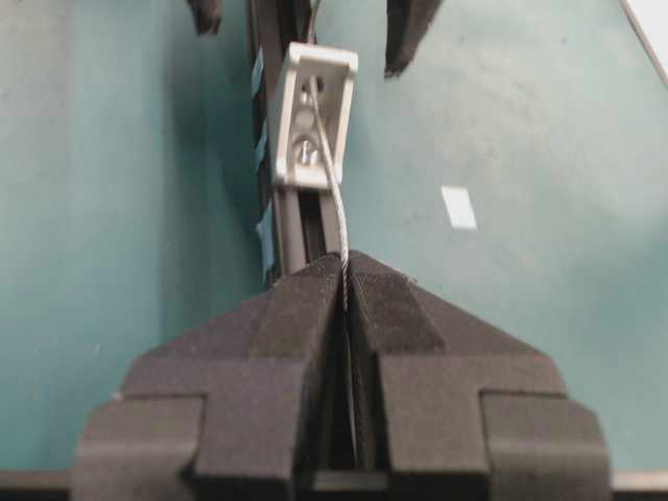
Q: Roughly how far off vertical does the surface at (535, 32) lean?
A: Approximately 90 deg
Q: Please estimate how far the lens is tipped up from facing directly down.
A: Approximately 35 deg
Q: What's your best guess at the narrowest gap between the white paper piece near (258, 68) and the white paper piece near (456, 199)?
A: Approximately 75 millimetres
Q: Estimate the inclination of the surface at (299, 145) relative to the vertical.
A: Approximately 75 deg
